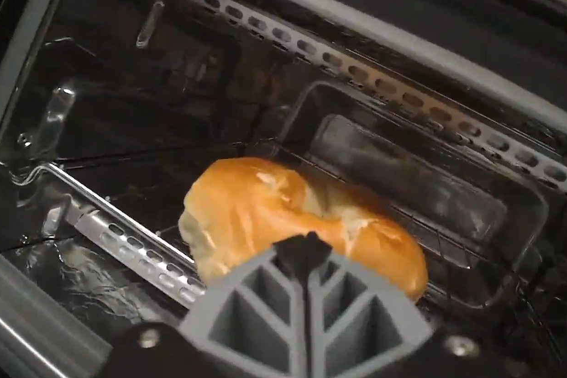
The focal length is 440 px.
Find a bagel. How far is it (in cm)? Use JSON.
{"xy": [268, 216], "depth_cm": 13.4}
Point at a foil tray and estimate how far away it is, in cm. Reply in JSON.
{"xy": [77, 274], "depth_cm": 22.7}
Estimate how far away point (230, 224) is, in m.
0.136
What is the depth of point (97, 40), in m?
0.198
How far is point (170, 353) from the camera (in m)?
0.069
